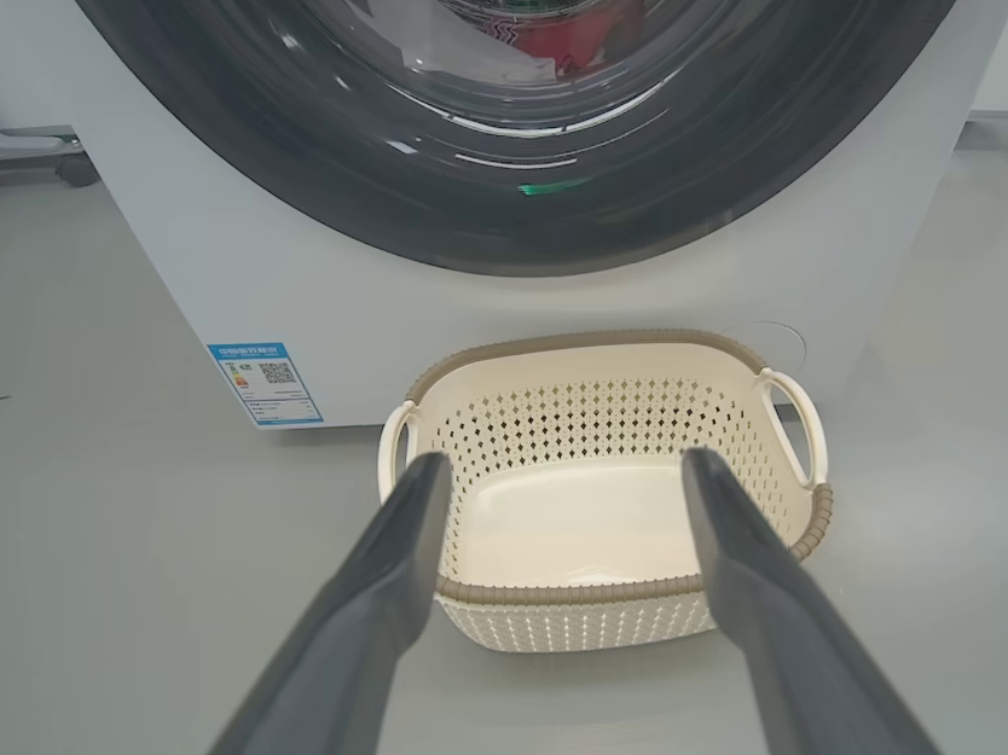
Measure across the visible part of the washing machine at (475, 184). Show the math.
True span ≈ 45.7 cm
Edges: (106, 184), (936, 184)
Span in the image = 936 - 106 = 830 px
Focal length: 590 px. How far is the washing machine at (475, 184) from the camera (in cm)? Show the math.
Depth = focal length · true span / span in the image = 590 · 45.7 / 830 = 32.5 cm
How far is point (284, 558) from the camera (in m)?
0.42
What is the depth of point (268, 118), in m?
0.27
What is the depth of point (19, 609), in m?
0.39
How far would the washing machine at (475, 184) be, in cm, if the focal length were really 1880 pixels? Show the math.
Depth = focal length · true span / span in the image = 1880 · 45.7 / 830 = 103.5 cm
